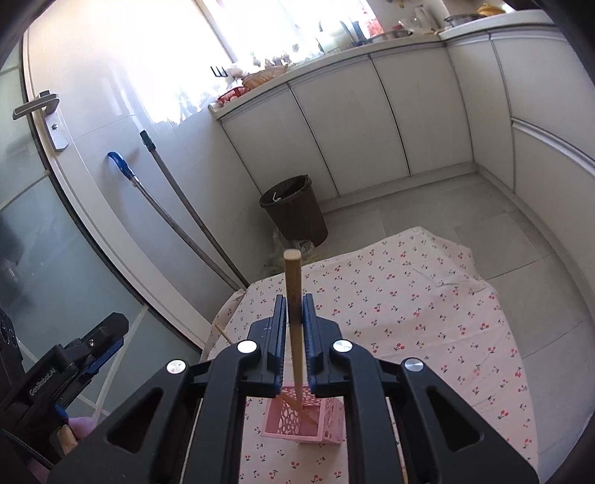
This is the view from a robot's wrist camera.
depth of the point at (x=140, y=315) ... 15.4 inches
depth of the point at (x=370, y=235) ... 38.9 inches
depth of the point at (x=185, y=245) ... 26.7 inches
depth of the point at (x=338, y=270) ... 20.1 inches
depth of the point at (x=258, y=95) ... 35.7 inches
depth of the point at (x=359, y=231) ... 41.2 inches
